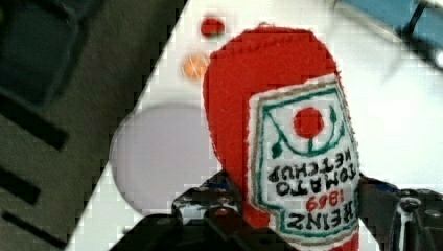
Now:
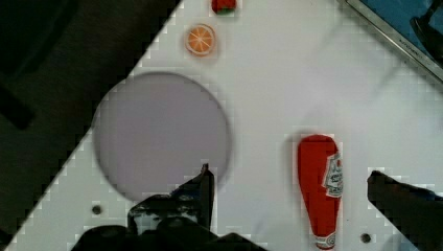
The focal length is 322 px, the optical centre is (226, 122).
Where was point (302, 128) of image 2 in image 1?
hidden
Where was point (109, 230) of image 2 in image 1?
on the gripper
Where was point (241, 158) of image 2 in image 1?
hidden
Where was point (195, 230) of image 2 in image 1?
on the gripper
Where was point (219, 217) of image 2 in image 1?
hidden
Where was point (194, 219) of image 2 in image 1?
on the gripper
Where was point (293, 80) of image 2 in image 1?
hidden
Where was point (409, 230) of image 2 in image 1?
on the gripper
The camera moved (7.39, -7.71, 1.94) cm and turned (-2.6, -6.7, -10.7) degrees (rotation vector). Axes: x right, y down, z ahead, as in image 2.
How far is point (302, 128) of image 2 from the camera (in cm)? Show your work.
Same point in image 1: hidden, so can't triangulate
Estimated depth: about 52.5 cm
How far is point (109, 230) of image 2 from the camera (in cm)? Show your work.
Same point in image 1: it moves with the camera, so can't triangulate
Estimated depth: about 9.5 cm
